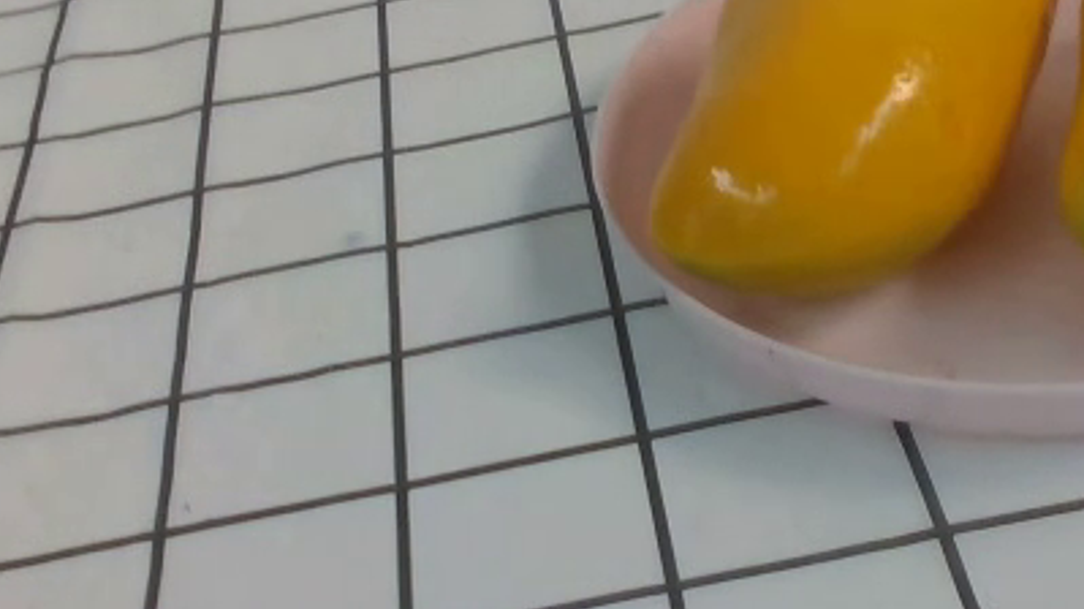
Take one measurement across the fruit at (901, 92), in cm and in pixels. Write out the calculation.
Actual size ≈ 6.0 cm
Edge pixels: (721, 26), (1009, 133)
Size in the image = √((1009 - 721)² + (133 - 26)²) = 307 px
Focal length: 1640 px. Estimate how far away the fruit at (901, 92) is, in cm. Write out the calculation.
Depth = focal length · actual size / size in the image = 1640 · 6.0 / 307 = 32.1 cm
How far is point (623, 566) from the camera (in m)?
0.291
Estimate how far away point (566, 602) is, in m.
0.288
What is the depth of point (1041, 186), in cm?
34.5
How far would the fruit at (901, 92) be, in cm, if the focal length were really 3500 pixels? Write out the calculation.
Depth = focal length · actual size / size in the image = 3500 · 6.0 / 307 = 68.4 cm
